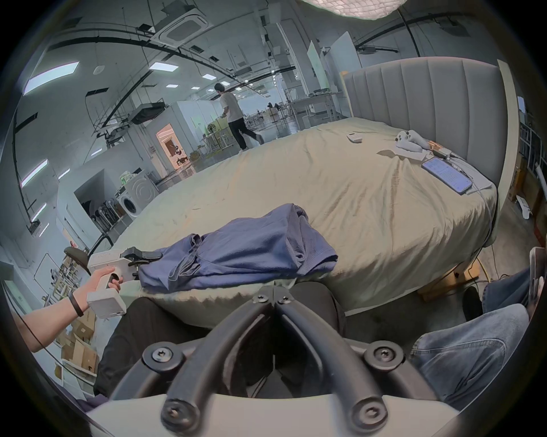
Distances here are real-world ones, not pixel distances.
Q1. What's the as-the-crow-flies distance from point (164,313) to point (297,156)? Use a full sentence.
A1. In the real scene, point (164,313) and point (297,156) are separated by 28.8in, point to point.

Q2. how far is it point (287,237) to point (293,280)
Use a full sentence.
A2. Measured point to point, point (287,237) and point (293,280) are 2.8in apart.

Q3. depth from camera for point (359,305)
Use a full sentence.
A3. The z-distance from the camera to point (359,305) is 10.1in.

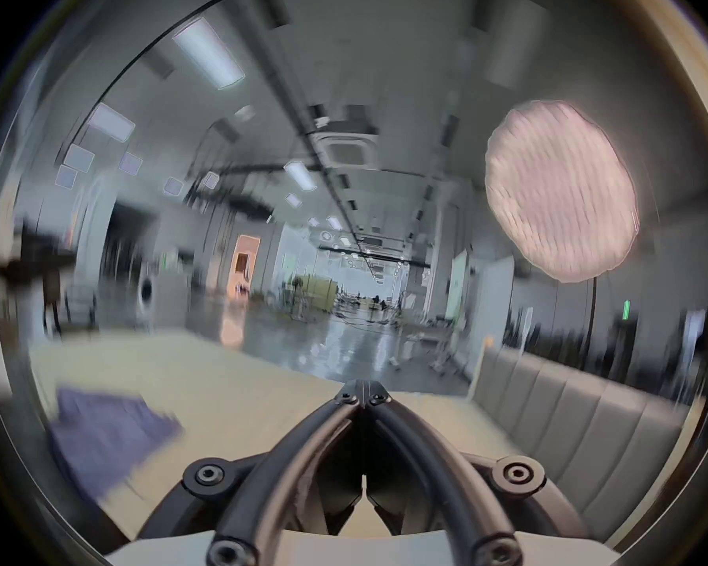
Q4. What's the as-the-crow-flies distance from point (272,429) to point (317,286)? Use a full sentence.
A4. In the real scene, point (272,429) and point (317,286) are separated by 247.9in, point to point.

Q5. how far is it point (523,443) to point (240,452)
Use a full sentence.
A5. Measured point to point, point (523,443) and point (240,452) are 37.8in apart.

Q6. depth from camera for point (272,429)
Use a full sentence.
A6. The z-distance from the camera to point (272,429) is 24.7in.

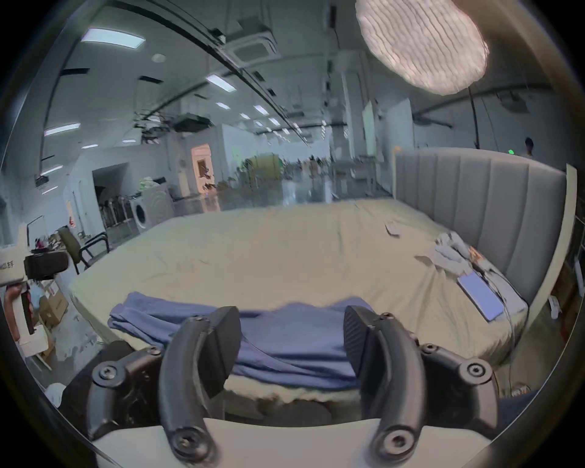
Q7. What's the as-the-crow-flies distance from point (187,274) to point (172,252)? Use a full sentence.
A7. In the real scene, point (187,274) and point (172,252) are separated by 10.3in, point to point.

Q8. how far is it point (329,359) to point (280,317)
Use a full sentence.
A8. Measured point to point, point (329,359) and point (280,317) are 5.2in apart.

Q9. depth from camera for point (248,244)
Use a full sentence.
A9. The z-distance from the camera to point (248,244) is 26.9in.

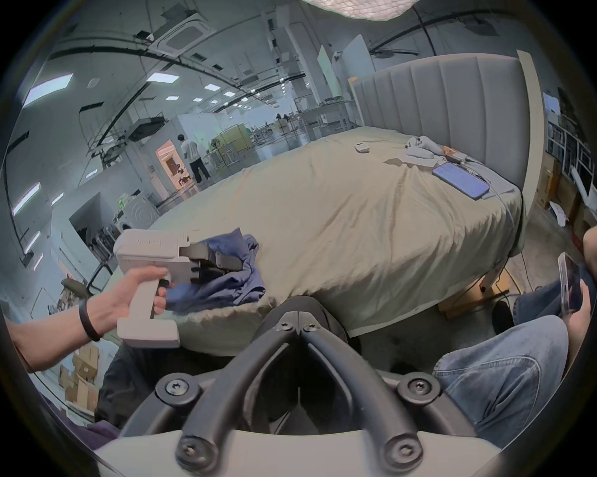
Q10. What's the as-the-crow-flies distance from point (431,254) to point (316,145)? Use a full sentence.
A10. In the real scene, point (431,254) and point (316,145) are separated by 37.9in, point to point.

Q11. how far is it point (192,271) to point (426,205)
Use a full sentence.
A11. Measured point to point, point (192,271) and point (426,205) are 18.2in apart.

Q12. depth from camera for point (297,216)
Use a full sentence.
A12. The z-distance from the camera to point (297,216) is 16.6in.

